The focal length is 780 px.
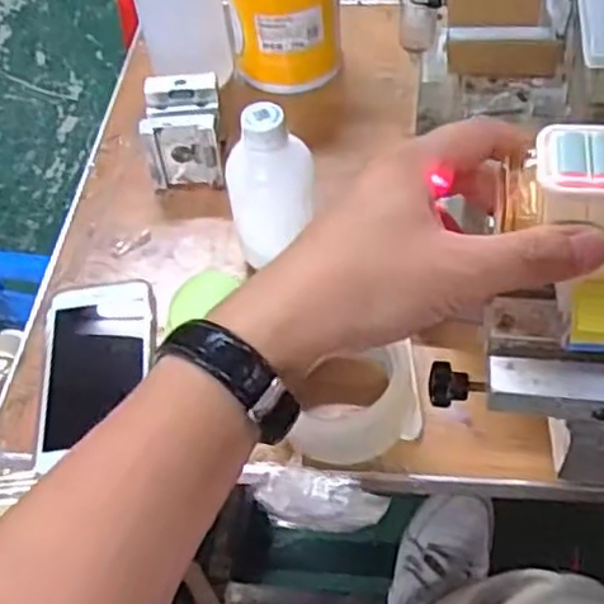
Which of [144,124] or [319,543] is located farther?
[319,543]

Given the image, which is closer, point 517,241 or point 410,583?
point 517,241

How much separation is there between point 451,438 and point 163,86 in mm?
386

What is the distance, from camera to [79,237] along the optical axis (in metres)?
0.67

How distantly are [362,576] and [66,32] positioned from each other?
5.183 ft

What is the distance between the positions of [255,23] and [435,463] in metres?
0.42

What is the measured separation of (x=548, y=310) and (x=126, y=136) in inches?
18.97

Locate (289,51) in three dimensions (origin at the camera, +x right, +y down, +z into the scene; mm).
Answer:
(-11, -235, 726)

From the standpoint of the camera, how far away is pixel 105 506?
277 millimetres

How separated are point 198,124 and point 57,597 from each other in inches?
17.94

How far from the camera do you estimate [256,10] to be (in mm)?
687

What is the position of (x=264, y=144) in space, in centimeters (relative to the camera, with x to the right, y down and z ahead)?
(-2.5, -10.6, 52.4)

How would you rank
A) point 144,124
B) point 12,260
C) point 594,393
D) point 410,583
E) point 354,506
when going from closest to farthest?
point 594,393 → point 354,506 → point 144,124 → point 410,583 → point 12,260

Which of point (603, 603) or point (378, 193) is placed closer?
point (378, 193)

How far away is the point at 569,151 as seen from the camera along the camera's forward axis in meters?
0.32

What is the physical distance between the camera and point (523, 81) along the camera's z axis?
530 mm

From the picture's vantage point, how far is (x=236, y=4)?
27.44 inches

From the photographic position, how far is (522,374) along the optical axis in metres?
0.36

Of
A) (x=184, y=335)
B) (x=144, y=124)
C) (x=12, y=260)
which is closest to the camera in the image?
(x=184, y=335)

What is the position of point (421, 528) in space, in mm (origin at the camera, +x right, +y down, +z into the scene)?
(148, 278, 964)

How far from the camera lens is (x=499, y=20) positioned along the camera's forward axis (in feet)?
1.82

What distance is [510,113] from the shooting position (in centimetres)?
51.3

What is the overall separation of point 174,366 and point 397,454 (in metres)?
0.27
